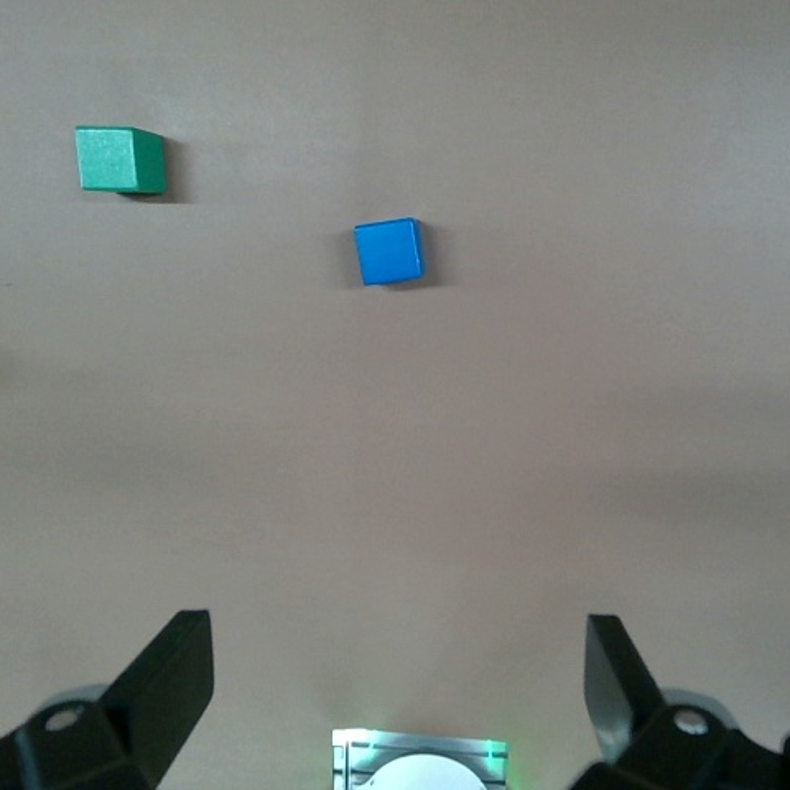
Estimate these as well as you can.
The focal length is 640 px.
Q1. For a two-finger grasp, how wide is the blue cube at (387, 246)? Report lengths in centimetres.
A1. 5.1

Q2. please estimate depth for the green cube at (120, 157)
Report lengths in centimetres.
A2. 51.4

